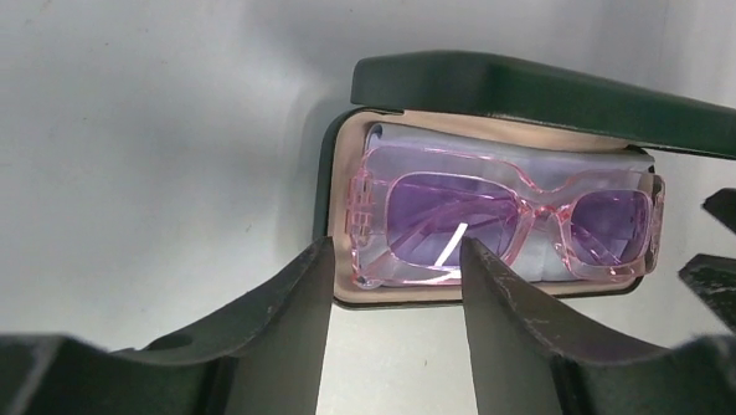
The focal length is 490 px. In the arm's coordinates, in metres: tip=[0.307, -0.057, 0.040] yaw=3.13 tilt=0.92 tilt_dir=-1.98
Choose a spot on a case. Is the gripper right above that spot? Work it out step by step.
Case: pixel (473, 95)
Spot straight below the gripper: (372, 230)
Gap right in the picture: about -0.004 m
Gap up in the picture: about 0.038 m
Picture right, in the arm's axes = (cos(yaw), sin(yaw)) = (cos(3.13), sin(3.13)) = (-1.000, 0.012)
Picture up, in the arm's axes = (-sin(yaw), cos(yaw)) = (-0.012, -1.000)
Move = gap right * picture right + gap up * picture up = -0.004 * (-1.000, 0.012) + 0.038 * (-0.012, -1.000) = (0.004, -0.038) m
Goal = tip + move = (0.307, -0.057) + (0.004, -0.038) = (0.311, -0.095) m
Distance to move = sqrt(0.004^2 + (-0.038)^2) = 0.038 m
Lined up (within 0.02 m)? 0.038 >= 0.02, so no
